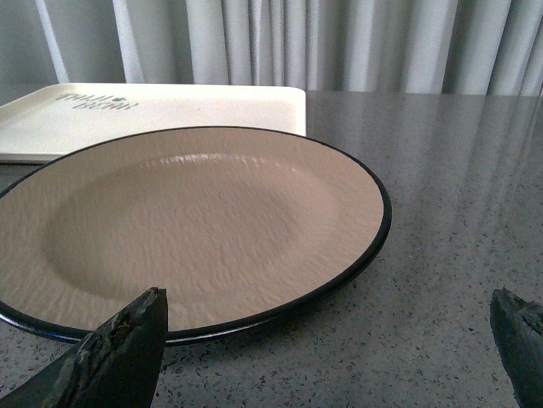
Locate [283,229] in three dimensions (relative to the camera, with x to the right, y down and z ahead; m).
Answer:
(0.008, 0.016, 0.250)

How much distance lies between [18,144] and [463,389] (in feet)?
1.571

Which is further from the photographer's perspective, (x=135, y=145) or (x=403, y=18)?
(x=403, y=18)

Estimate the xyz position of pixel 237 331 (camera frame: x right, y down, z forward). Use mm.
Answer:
(-13, 48, 148)

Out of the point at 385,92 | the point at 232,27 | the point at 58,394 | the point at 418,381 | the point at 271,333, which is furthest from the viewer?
the point at 385,92

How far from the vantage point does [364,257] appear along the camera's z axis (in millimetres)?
179

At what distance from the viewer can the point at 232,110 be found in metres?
0.546

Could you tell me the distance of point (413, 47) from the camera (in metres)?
0.621

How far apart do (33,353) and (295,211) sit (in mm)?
163

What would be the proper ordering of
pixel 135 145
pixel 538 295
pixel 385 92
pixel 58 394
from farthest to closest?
pixel 385 92 > pixel 135 145 > pixel 538 295 > pixel 58 394

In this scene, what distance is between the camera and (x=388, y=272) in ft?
0.800

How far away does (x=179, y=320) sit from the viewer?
155 millimetres

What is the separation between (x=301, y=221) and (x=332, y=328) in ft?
0.238

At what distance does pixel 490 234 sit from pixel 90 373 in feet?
0.929

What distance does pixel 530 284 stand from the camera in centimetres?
23.2

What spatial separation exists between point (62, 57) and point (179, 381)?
63.8cm

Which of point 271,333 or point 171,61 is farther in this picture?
point 171,61

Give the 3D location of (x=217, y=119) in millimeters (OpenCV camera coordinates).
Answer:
(-68, -108, 513)

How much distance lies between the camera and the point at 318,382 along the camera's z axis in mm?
177

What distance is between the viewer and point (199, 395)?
6.83 inches

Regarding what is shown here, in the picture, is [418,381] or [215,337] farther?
[418,381]

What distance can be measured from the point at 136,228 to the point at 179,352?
0.310ft

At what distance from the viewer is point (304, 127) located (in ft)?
1.501
